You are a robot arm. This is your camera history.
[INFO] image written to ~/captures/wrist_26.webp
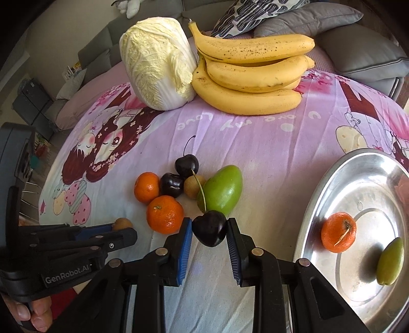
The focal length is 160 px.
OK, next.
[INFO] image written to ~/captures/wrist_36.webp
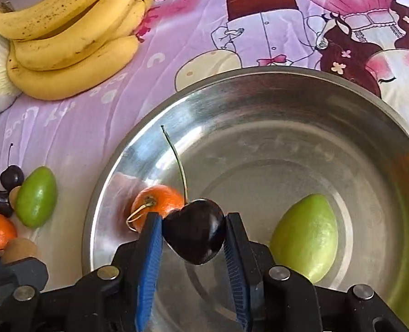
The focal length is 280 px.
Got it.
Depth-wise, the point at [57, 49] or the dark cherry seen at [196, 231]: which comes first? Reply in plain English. The dark cherry seen at [196, 231] is in front.
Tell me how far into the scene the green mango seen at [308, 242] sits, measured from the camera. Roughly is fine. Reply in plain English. Maybe 0.14 m.
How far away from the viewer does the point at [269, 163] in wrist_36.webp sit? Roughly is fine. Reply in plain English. Roughly 0.20 m from the viewpoint.
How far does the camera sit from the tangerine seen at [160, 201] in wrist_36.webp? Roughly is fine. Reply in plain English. Somewhere near 0.18 m.
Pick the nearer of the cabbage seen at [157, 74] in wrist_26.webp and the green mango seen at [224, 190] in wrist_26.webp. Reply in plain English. The green mango, I think.
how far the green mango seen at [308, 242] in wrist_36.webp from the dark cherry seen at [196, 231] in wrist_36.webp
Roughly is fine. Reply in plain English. Best guess: 0.07 m.
